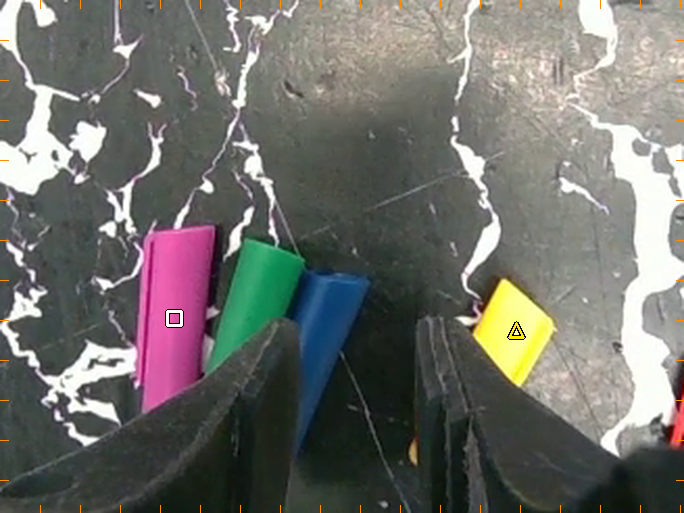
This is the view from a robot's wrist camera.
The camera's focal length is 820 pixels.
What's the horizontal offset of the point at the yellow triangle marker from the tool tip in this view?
3.1 cm right
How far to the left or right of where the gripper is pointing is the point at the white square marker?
3.6 cm left
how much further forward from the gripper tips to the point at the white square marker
roughly 0.9 cm
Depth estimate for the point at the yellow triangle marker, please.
roughly 15.9 cm
